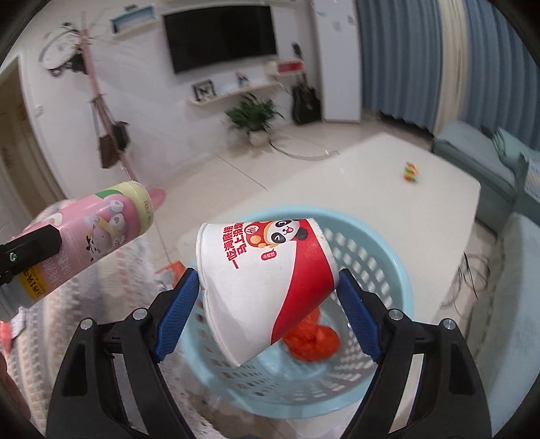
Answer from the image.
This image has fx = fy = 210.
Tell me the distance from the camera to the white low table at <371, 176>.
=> 0.734 metres
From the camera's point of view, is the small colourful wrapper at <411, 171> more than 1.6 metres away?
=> no
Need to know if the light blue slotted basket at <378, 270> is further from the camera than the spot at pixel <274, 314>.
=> yes
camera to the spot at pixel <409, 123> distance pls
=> 1.903 metres
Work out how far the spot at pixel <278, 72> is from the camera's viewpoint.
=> 1.665 metres
